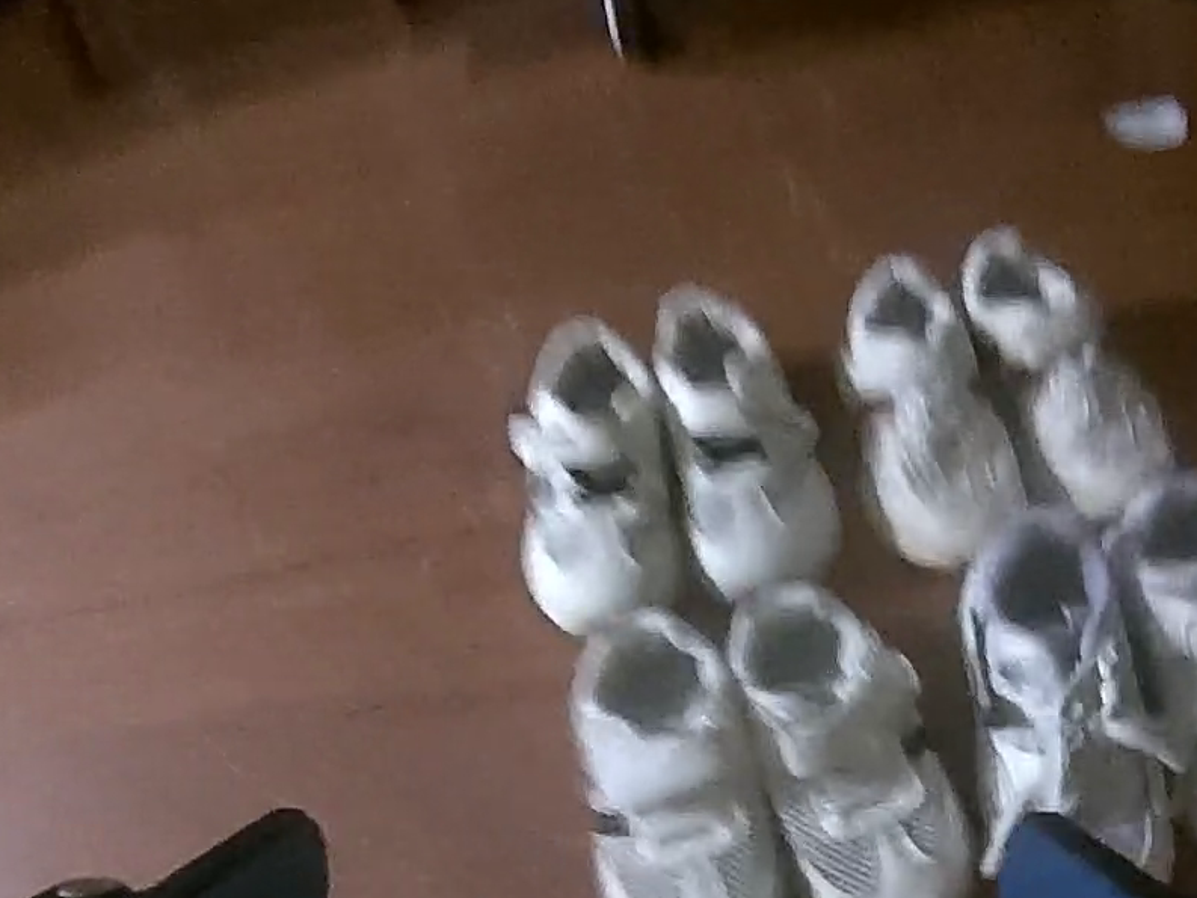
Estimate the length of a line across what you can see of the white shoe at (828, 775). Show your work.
Real span ≈ 6.3 cm
Endpoints: (771, 795), (925, 743)
Span in pixels = sqrt((925 - 771)^2 + (795 - 743)^2) = 163 px
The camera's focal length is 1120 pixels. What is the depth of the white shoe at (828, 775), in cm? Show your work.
Depth = focal length * real span / span in pixels = 1120 * 6.3 / 163 = 43.3 cm
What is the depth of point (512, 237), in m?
0.731
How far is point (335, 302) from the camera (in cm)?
72.9
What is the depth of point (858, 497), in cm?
53.4
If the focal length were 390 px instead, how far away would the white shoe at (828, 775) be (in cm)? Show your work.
Depth = focal length * real span / span in pixels = 390 * 6.3 / 163 = 15.1 cm
